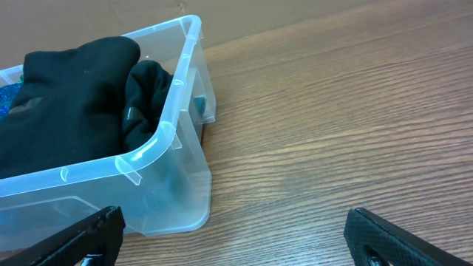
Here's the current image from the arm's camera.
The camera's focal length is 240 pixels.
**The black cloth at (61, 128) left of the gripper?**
Yes.

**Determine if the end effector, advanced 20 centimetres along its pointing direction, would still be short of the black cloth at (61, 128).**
No.

